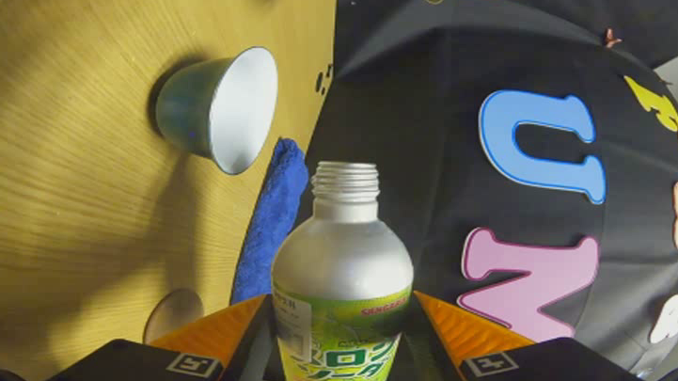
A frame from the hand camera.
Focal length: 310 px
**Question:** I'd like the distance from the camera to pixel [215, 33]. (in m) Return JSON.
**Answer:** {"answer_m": 0.146}

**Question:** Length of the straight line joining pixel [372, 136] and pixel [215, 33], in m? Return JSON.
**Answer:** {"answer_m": 0.450}

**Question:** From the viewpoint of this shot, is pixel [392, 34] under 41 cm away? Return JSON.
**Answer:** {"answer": false}

